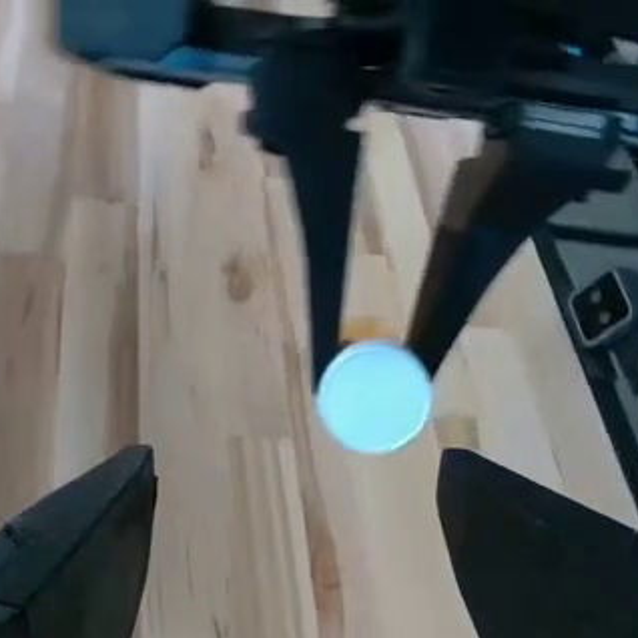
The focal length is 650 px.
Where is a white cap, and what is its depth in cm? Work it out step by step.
Position in the image: (374, 384)
Opposite edges: (335, 437), (414, 358)
Span in pixels = √((414 − 335)² + (437 − 358)²) = 112 px
Real span ≈ 2.6 cm
Distance from the camera = focal length × real span / span in pixels = 650 × 2.6 / 112 = 15.1 cm
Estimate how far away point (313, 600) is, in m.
0.334
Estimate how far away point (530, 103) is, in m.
0.154
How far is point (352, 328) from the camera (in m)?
0.436
